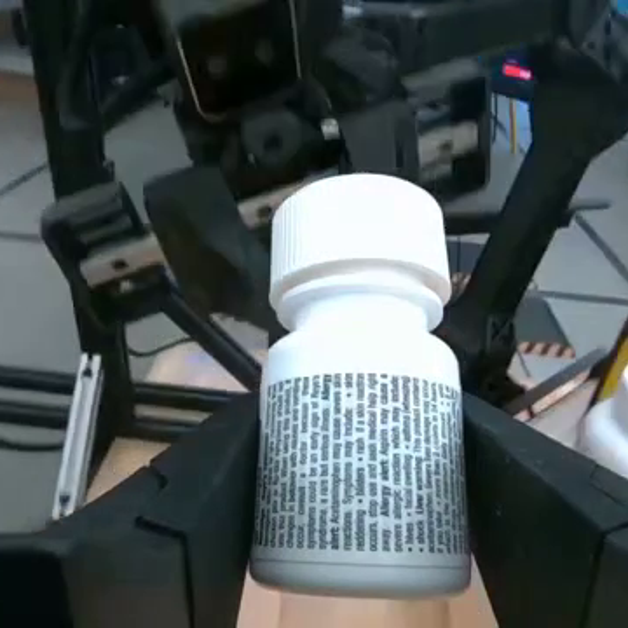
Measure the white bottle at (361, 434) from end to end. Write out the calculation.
Physical span ≈ 6.5 cm
Edges: (361, 175), (361, 595)
Span in pixels = 595 - 175 = 420 px
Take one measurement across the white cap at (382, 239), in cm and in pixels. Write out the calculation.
Physical span ≈ 3.0 cm
Edges: (272, 241), (443, 239)
Span in pixels = √((443 - 272)² + (241 - 239)²) = 171 px
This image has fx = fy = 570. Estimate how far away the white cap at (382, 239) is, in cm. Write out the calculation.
Distance = focal length · physical span / span in pixels = 570 · 3.0 / 171 = 10.0 cm
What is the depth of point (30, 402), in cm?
62.2
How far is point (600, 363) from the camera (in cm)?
47.1
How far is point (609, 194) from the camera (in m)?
3.903
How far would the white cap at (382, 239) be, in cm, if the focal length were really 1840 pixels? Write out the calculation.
Distance = focal length · physical span / span in pixels = 1840 · 3.0 / 171 = 32.3 cm
